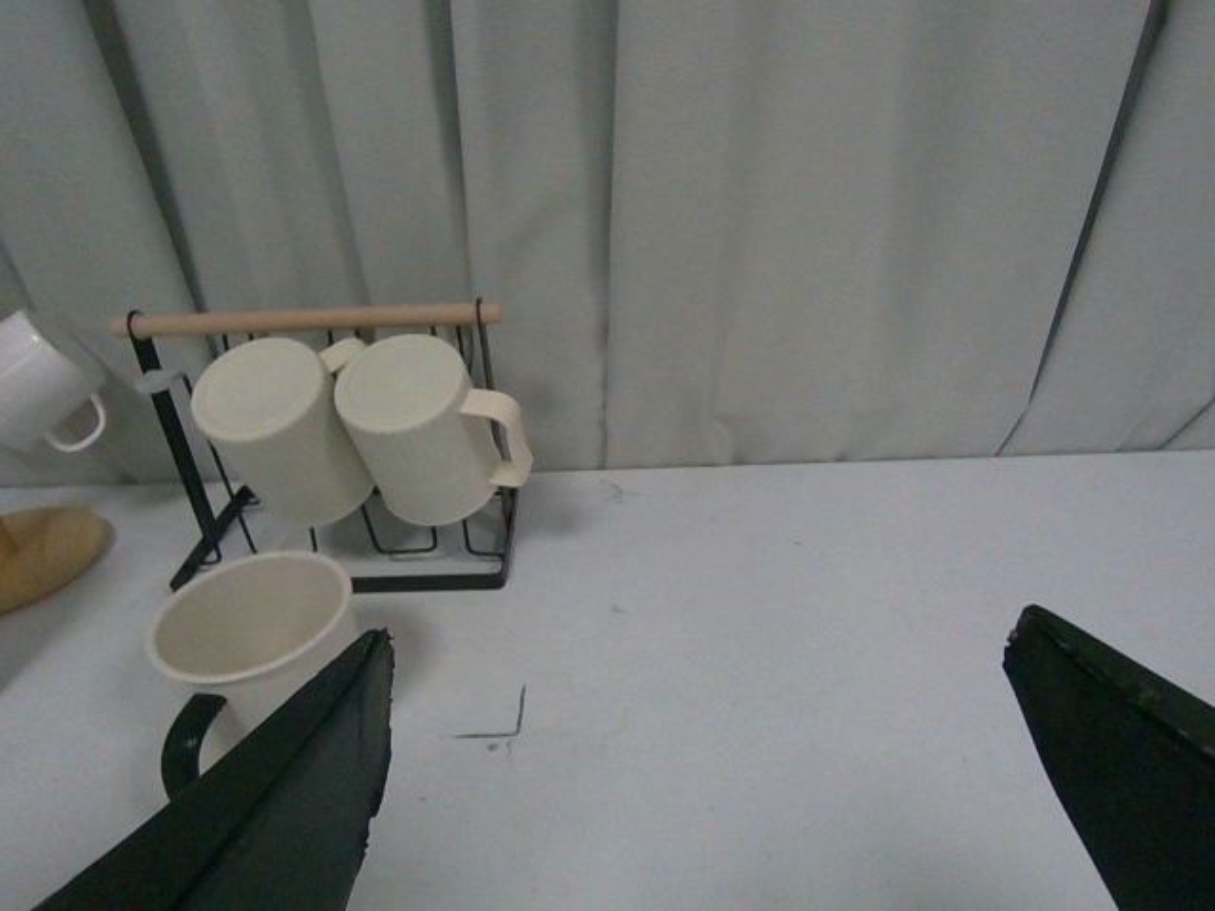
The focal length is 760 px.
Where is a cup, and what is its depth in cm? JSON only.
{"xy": [52, 378], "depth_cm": 48.6}
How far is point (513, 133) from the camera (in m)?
0.474
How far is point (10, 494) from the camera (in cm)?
63.9
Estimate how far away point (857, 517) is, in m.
0.582
